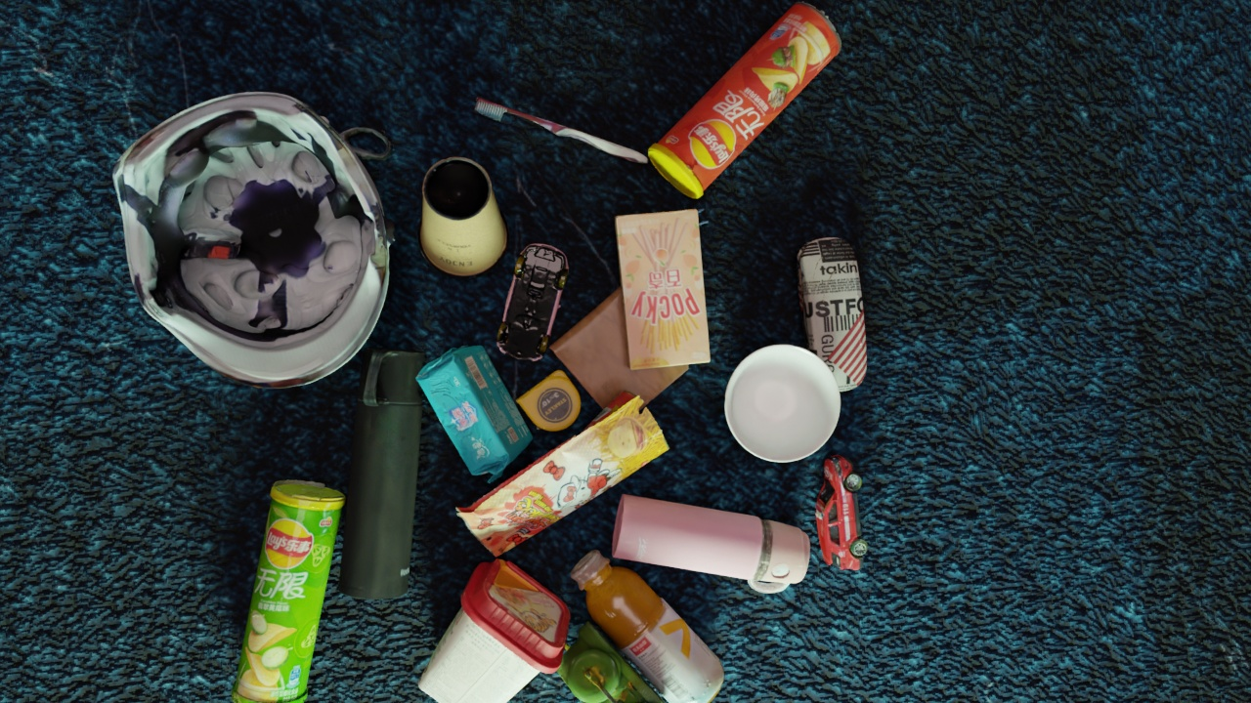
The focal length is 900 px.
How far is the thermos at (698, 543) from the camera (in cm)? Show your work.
Edge pixels: (615, 520), (808, 564)
Actual span parallel to the image plane ≈ 20.6 cm
Span in the image = √((808 - 615)² + (564 - 520)²) = 198 px
Depth = focal length × actual span / span in the image = 900 × 20.6 / 198 = 93.6 cm
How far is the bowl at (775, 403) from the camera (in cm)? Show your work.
Edge pixels: (782, 344), (782, 463)
Actual span parallel to the image plane ≈ 12.3 cm
Span in the image = 463 - 344 = 119 px
Depth = focal length × actual span / span in the image = 900 × 12.3 / 119 = 93.0 cm
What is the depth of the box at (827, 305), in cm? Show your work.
Edge pixels: (823, 238), (843, 392)
Actual span parallel to the image plane ≈ 16.3 cm
Span in the image = √((843 - 823)² + (392 - 238)²) = 155 px
Depth = focal length × actual span / span in the image = 900 × 16.3 / 155 = 94.6 cm
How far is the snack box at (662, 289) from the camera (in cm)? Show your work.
Edge pixels: (656, 212), (670, 366)
Actual span parallel to the image plane ≈ 15.7 cm
Span in the image = √((670 - 656)² + (366 - 212)²) = 155 px
Depth = focal length × actual span / span in the image = 900 × 15.7 / 155 = 91.2 cm
